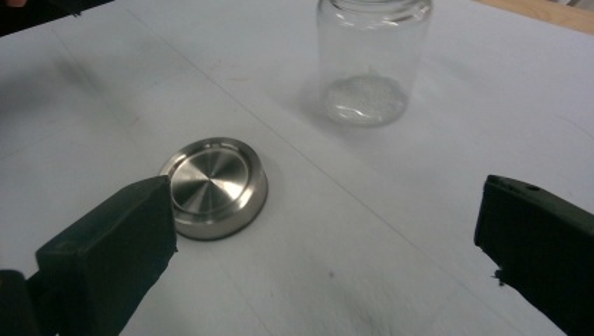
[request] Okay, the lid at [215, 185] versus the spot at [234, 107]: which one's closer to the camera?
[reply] The lid at [215, 185].
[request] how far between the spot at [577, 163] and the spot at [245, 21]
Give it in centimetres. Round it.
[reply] 35 cm.
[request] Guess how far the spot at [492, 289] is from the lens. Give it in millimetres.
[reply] 159 mm.
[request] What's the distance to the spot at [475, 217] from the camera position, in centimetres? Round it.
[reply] 19 cm.
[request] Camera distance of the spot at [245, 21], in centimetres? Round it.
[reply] 37 cm.
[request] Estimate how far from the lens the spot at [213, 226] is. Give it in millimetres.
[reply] 182 mm.
